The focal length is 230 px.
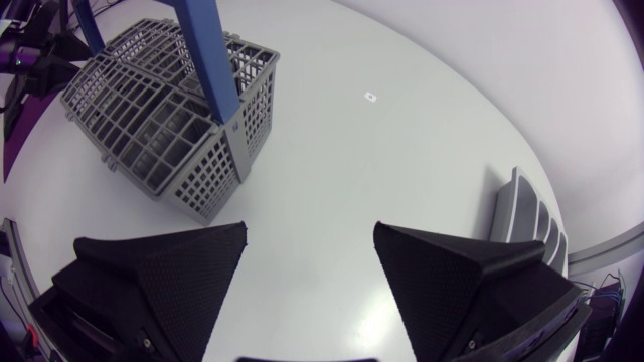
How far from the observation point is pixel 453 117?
0.356m

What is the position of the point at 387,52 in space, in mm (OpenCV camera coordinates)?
(149, -232, 396)

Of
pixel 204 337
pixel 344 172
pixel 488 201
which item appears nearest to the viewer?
pixel 204 337

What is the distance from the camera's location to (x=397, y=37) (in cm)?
43.4

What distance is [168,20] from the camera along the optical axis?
18.0 cm

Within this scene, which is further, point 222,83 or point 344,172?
point 344,172

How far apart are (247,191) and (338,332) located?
0.184 m

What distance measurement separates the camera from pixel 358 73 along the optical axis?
1.151 ft

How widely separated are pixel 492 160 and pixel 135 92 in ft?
1.731

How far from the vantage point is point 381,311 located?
0.694 feet

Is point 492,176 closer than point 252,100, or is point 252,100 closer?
point 252,100

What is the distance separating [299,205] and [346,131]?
4.68 inches

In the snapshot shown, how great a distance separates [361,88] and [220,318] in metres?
0.359

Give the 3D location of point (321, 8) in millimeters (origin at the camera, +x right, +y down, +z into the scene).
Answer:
(20, -373, 434)

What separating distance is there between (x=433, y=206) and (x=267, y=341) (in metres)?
0.260

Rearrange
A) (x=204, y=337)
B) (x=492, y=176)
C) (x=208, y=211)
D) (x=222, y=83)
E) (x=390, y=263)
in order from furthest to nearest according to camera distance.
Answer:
(x=492, y=176) > (x=208, y=211) > (x=222, y=83) > (x=390, y=263) > (x=204, y=337)

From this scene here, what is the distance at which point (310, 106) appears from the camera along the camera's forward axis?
12.00 inches

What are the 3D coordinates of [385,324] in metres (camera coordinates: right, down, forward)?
(0.082, 0.175, 0.205)

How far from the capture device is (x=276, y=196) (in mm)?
247

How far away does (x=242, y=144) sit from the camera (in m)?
0.185

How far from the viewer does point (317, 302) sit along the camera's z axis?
208 millimetres

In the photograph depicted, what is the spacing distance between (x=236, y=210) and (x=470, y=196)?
331mm

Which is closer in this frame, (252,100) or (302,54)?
(252,100)
